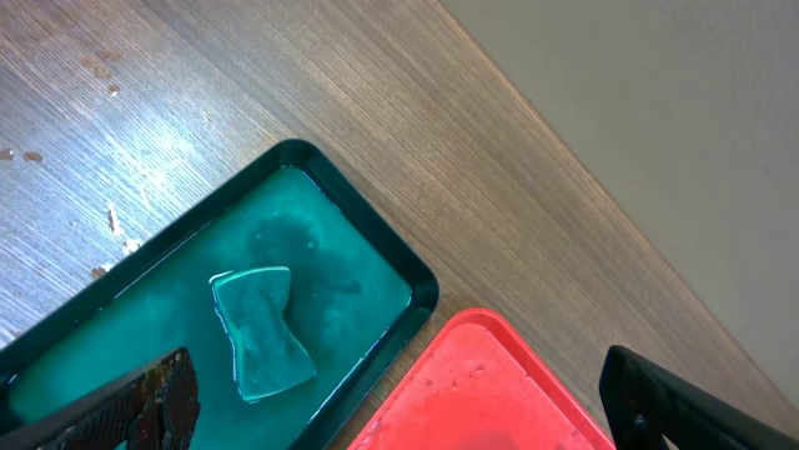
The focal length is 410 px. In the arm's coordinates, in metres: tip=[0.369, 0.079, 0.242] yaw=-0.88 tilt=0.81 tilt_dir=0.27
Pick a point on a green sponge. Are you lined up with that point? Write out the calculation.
Green sponge: at (272, 364)
Where the gripper would land if it went straight down: (276, 346)
Error right in the image ≈ -0.002 m
Error up in the image ≈ -0.013 m
Image right, in the arm's axes = (cos(yaw), sin(yaw)) = (cos(-0.88), sin(-0.88)) = (0.637, -0.771)
Image up, in the arm's axes = (-sin(yaw), cos(yaw)) = (0.771, 0.637)
Move = error right × image right + error up × image up = -0.002 × (0.637, -0.771) + (-0.013) × (0.771, 0.637) = (-0.011, -0.007) m
Target = tip + move = (0.369, 0.079) + (-0.011, -0.007) = (0.358, 0.072) m
Length of the move = √((-0.011)² + (-0.007)²) = 0.013 m
Lined up (within 0.02 m)? 0.013 < 0.02, so yes
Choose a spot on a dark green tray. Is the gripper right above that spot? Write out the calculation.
Dark green tray: at (287, 216)
Where the gripper would land if it went straight down: (276, 346)
Error right in the image ≈ 0.003 m
Error up in the image ≈ 0.106 m
Image right, in the arm's axes = (cos(yaw), sin(yaw)) = (cos(-0.88), sin(-0.88)) = (0.637, -0.771)
Image up, in the arm's axes = (-sin(yaw), cos(yaw)) = (0.771, 0.637)
Move = error right × image right + error up × image up = 0.003 × (0.637, -0.771) + 0.106 × (0.771, 0.637) = (0.084, 0.065) m
Target = tip + move = (0.369, 0.079) + (0.084, 0.065) = (0.453, 0.144) m
Length of the move = √(0.084² + 0.065²) = 0.106 m
Lined up (within 0.02 m)? 0.106 ≥ 0.02, so no
